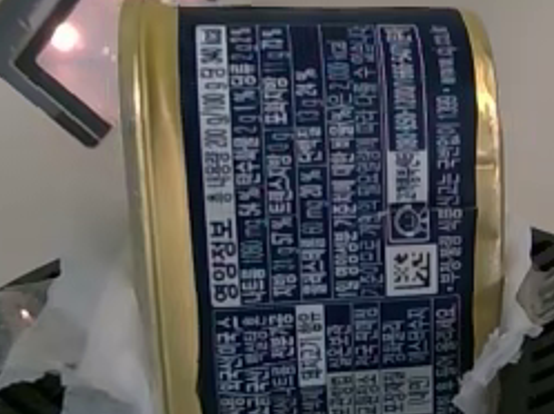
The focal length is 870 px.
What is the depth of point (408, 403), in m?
0.114
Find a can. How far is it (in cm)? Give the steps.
Position in the image: (317, 145)
Edges: (143, 319), (500, 288)
Apparent size = √((500 - 143)² + (319 - 288)²) = 358 px
Actual size ≈ 4.5 cm
Distance = focal length × actual size / apparent size = 870 × 4.5 / 358 = 10.9 cm
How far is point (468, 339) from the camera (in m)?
0.113
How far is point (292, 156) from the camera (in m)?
0.107
